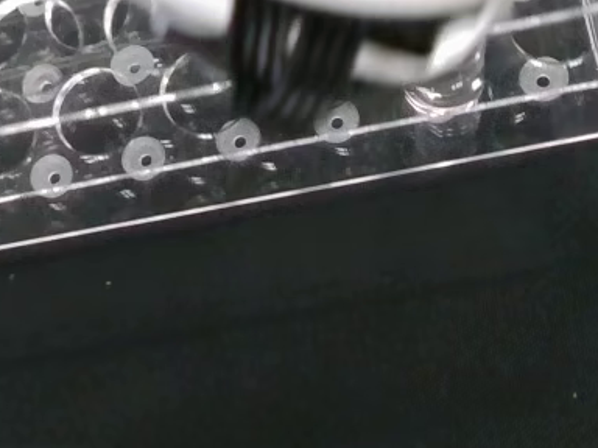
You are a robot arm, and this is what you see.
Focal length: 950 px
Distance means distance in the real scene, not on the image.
<question>Based on this photo, what's the distance between pixel (150, 61) and pixel (176, 237)?</question>
<answer>Approx. 0.044 metres.</answer>
<question>i need the depth for pixel (449, 237)</question>
<answer>Approx. 0.223 metres.</answer>
<question>What's the camera depth reading for pixel (508, 280)?</question>
<answer>Approx. 0.218 metres.</answer>
<question>How far is pixel (150, 61) from where the picture was taken?</question>
<answer>Approx. 0.234 metres.</answer>
<question>Distance of pixel (569, 245) from the lens?</question>
<answer>Approx. 0.218 metres.</answer>
